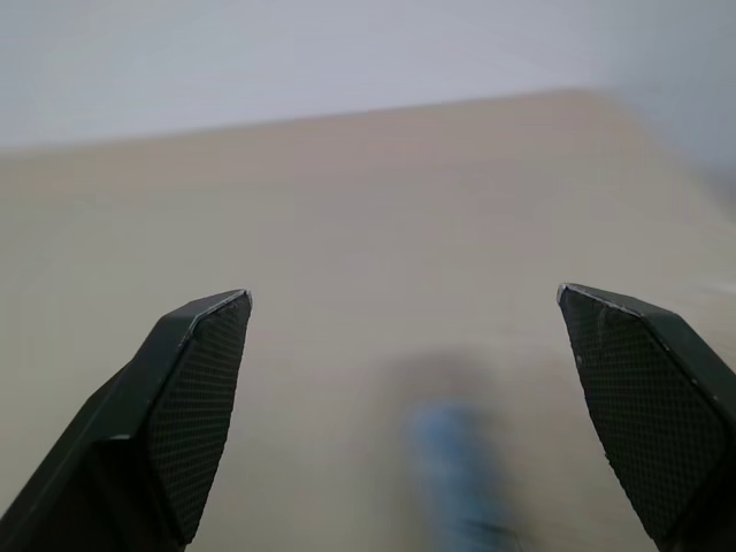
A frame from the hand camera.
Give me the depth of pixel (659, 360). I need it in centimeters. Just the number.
6.8
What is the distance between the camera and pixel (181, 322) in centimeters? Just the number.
7.3
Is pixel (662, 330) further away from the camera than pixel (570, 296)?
No
